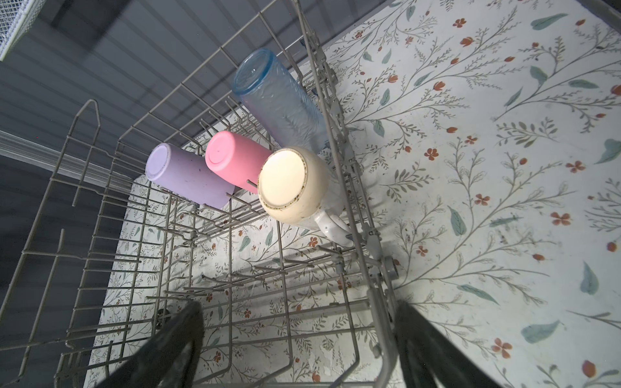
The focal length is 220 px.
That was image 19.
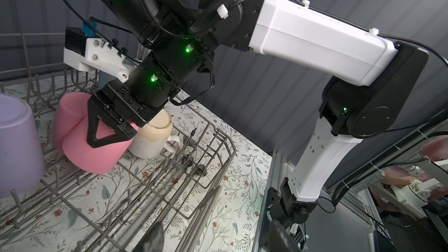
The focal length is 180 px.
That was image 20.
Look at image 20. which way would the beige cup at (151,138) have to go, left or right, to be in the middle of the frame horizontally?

Right

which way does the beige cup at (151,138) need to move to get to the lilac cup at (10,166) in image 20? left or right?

Left

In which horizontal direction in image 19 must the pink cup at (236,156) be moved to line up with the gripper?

Right

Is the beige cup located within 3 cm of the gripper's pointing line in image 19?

Yes

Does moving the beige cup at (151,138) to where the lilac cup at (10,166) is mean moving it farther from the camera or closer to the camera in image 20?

Closer

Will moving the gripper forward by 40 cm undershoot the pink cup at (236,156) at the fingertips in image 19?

No

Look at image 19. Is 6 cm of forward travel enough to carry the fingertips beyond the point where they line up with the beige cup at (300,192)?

No

